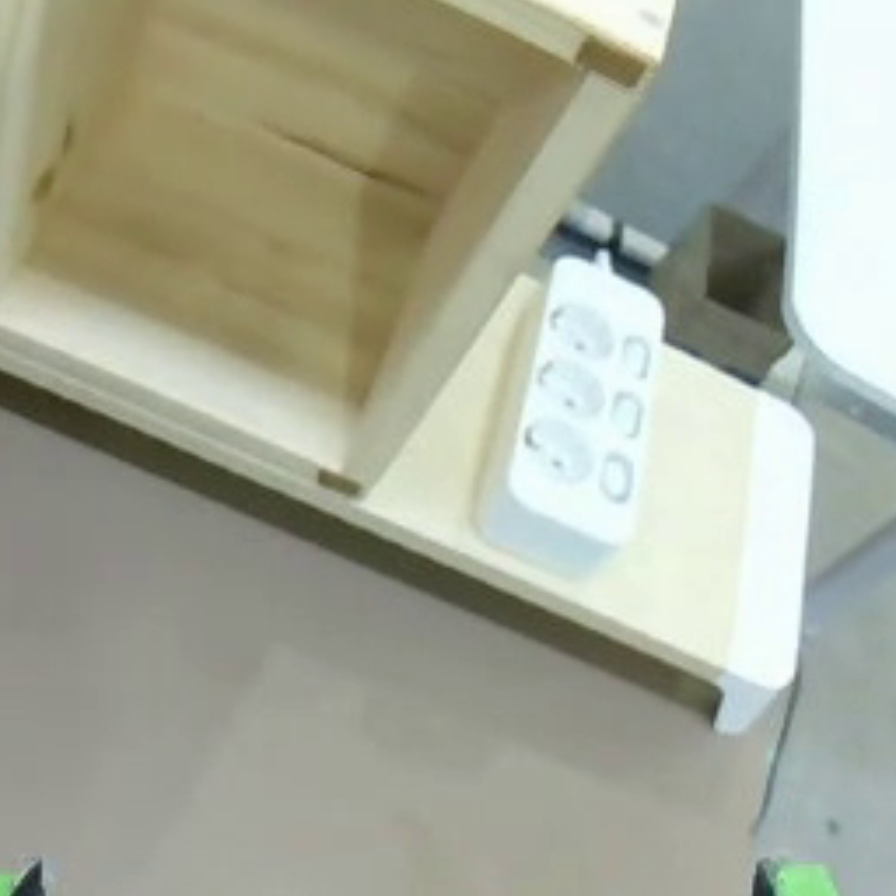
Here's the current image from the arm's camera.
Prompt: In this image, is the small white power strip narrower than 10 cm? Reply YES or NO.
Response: YES

